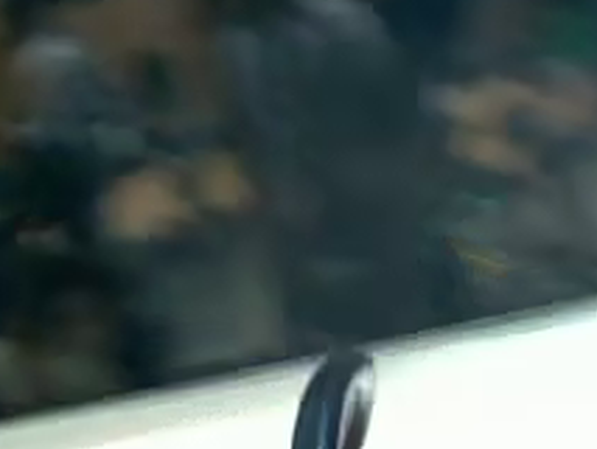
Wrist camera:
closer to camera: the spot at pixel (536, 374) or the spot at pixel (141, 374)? spot at pixel (536, 374)
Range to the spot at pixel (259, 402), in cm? 56.8
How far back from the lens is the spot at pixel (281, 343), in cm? 59.6
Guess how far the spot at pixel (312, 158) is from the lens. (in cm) 56.0
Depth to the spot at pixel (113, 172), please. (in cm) 58.2
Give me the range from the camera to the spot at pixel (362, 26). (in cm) 53.4
